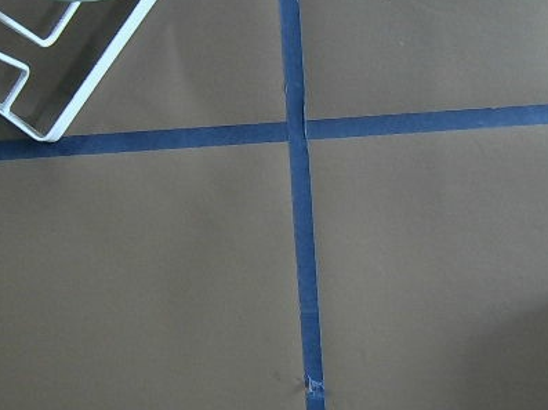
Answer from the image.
<question>Using depth, how far is the point at <69, 64> from the point at <336, 327>, in mm? Tell me briefly.</question>
<answer>approx 188 millimeters</answer>
<question>How far off is the point at <140, 18> from the point at <174, 91>, in mm? Tell me briefly.</question>
<answer>Around 39 millimeters.</answer>
<question>In this picture, how far from the camera is the point at <69, 64>, in mm? Tell me briefly.</question>
<answer>Approximately 327 millimeters.</answer>
<question>Next, the distance between the point at <196, 214> and the point at <134, 261>. Report lengths in mm. Tell me briefly.</question>
<answer>Straight line: 40 millimeters.</answer>
<question>How far is the point at <134, 261> from me, looking through this camera, in mm? Tell me briefly.</question>
<answer>The camera is 332 millimeters from the point at <134, 261>.</answer>
<question>Tell me how far into the scene the point at <336, 327> sits, measured from the camera. Report lengths in mm. Tell me briefly.</question>
<answer>Estimated at 330 millimeters.</answer>
